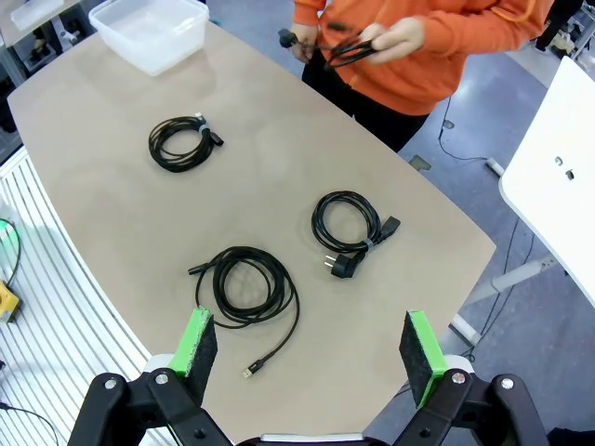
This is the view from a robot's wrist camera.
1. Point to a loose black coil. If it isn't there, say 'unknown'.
(246,283)
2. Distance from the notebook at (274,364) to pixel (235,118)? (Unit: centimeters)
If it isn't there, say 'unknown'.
unknown
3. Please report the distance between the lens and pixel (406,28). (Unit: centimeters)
46.7 centimetres
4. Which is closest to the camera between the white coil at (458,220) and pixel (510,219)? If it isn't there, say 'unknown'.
unknown
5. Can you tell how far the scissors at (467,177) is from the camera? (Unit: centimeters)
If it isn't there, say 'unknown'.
unknown
